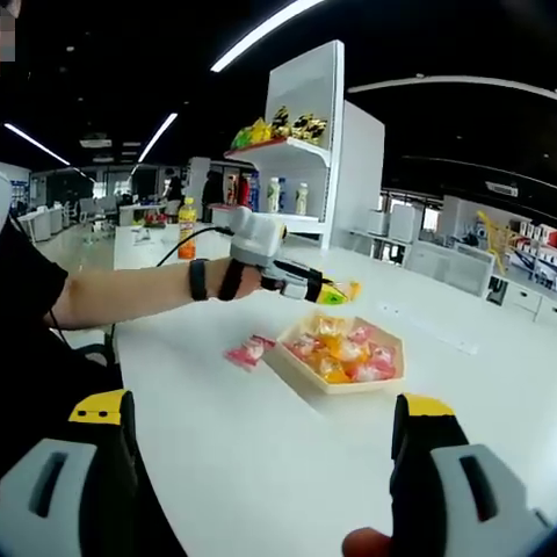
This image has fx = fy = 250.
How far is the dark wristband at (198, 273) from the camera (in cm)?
38.7
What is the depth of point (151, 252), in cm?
90.9
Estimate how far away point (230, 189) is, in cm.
156.5
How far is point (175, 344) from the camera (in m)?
0.366
